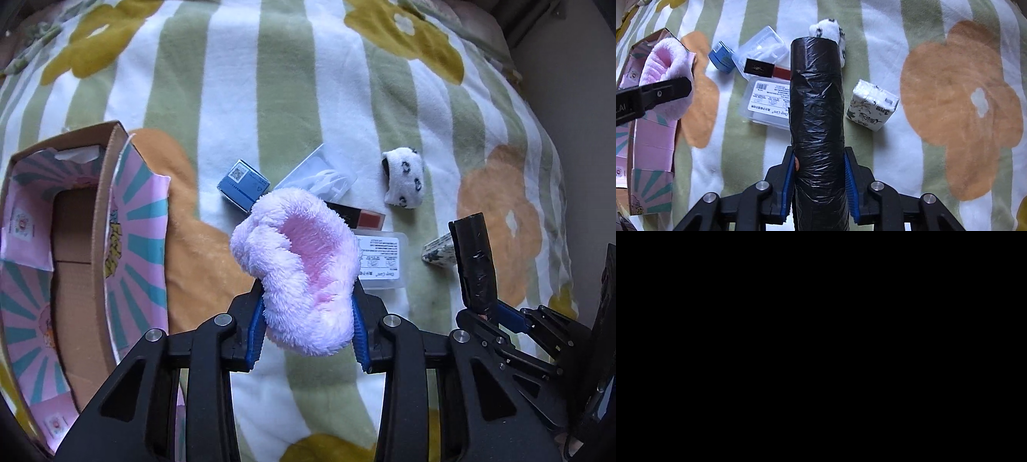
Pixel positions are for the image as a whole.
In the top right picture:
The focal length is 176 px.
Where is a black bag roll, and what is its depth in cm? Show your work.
Pixel: (818, 127)
Edge pixels: (792, 145), (844, 143)
Size in the image = sqrt((844 - 792)^2 + (145 - 143)^2) = 52 px
Real size ≈ 3.3 cm
Distance = focal length * real size / size in the image = 176 * 3.3 / 52 = 11.2 cm
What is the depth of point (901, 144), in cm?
22.6
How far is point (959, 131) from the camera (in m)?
0.21
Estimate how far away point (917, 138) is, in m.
0.22
